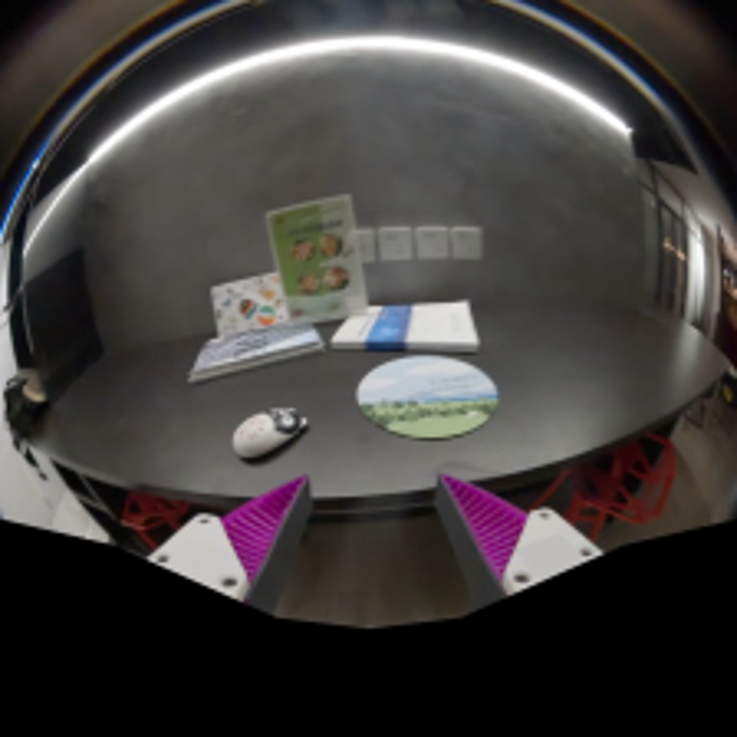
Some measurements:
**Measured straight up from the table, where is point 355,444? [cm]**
0.0 centimetres

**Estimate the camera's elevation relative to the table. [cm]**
24.6 centimetres

